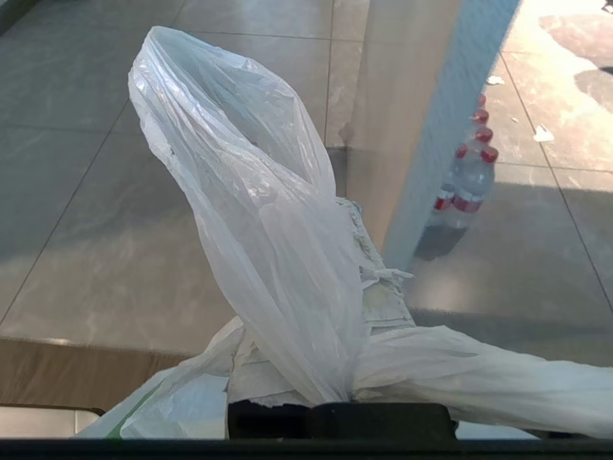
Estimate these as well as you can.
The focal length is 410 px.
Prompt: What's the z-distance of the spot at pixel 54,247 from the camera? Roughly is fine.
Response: Estimated at 88 centimeters.

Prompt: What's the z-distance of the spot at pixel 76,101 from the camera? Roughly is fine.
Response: Estimated at 122 centimeters.

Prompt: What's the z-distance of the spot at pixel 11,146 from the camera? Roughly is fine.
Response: Estimated at 108 centimeters.

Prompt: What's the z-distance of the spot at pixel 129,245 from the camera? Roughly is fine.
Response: Estimated at 90 centimeters.

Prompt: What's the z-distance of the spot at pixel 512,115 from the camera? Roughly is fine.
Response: Estimated at 130 centimeters.

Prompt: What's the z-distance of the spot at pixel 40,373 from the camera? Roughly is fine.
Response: Estimated at 71 centimeters.

